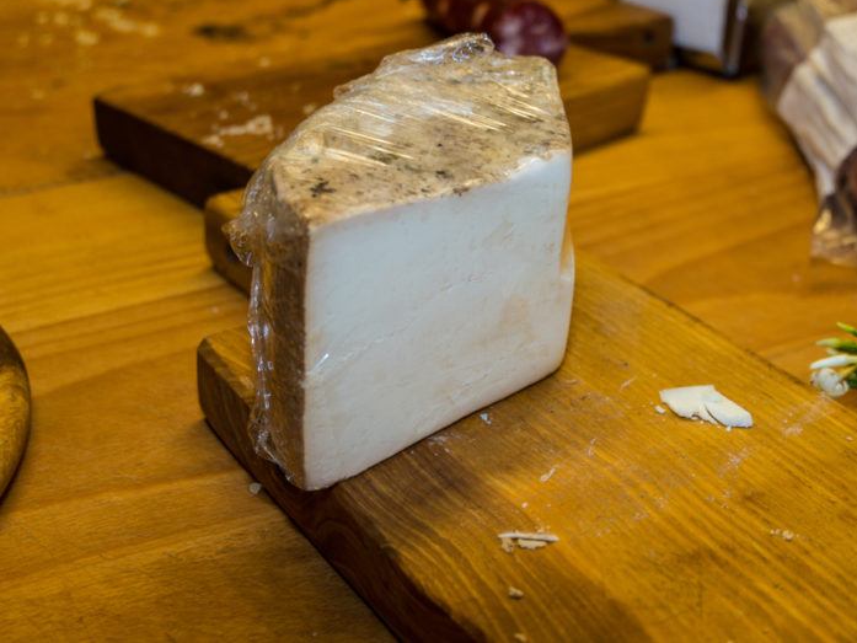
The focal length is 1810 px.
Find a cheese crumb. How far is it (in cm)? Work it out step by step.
Location: (705, 406)
Edges: (659, 392), (751, 419)
Size in pixels = sqrt((751 - 659)^2 + (419 - 392)^2) = 96 px
Real size ≈ 3.3 cm
Distance = focal length * real size / size in pixels = 1810 * 3.3 / 96 = 62.2 cm
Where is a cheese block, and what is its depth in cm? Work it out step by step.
Location: (407, 256)
Edges: (296, 485), (503, 57)
Size in pixels = sqrt((503 - 296)^2 + (485 - 57)^2) = 475 px
Real size ≈ 15.3 cm
Distance = focal length * real size / size in pixels = 1810 * 15.3 / 475 = 58.3 cm
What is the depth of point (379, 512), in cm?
57.9
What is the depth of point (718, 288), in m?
0.776
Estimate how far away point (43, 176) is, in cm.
84.7
